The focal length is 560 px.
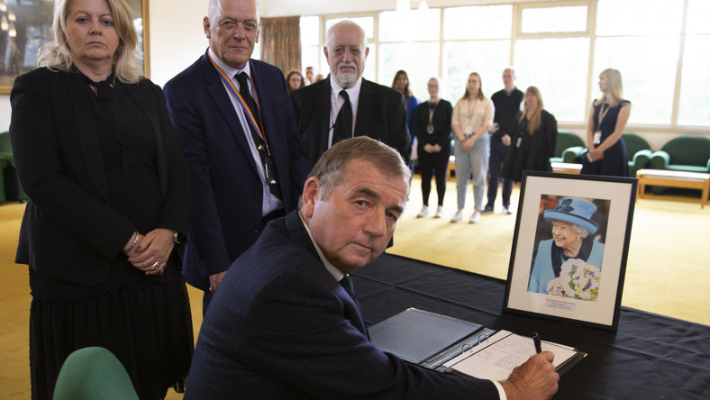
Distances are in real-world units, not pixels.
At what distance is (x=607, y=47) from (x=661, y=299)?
6813 millimetres

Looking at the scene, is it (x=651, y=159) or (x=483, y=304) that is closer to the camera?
(x=483, y=304)

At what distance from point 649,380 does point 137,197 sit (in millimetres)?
1534

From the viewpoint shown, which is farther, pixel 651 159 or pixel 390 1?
pixel 390 1

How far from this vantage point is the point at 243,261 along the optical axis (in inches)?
45.9

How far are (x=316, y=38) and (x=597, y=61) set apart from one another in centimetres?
587

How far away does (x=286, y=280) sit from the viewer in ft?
3.38

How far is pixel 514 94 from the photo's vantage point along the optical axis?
7.37 m

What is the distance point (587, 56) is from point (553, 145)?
4.11 metres

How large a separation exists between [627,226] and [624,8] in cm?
915

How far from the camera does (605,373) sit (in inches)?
50.2

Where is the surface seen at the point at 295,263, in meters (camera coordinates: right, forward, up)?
(-0.11, 1.06, -0.12)

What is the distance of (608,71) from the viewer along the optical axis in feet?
18.2

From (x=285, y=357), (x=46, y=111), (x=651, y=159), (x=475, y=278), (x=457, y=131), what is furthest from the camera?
(x=651, y=159)

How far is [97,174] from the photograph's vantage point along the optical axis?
1703mm

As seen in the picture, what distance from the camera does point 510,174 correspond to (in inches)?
266

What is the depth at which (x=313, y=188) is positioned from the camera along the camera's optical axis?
4.06 ft

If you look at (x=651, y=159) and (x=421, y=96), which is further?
(x=421, y=96)

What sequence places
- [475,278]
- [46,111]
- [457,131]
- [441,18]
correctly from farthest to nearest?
[441,18], [457,131], [475,278], [46,111]

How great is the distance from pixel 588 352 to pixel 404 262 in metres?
0.91

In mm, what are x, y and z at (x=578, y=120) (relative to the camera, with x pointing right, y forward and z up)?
(4000, 9884, 1429)

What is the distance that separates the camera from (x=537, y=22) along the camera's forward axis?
995 cm

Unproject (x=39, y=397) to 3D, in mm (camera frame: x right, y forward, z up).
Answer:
(-978, 1755, -614)
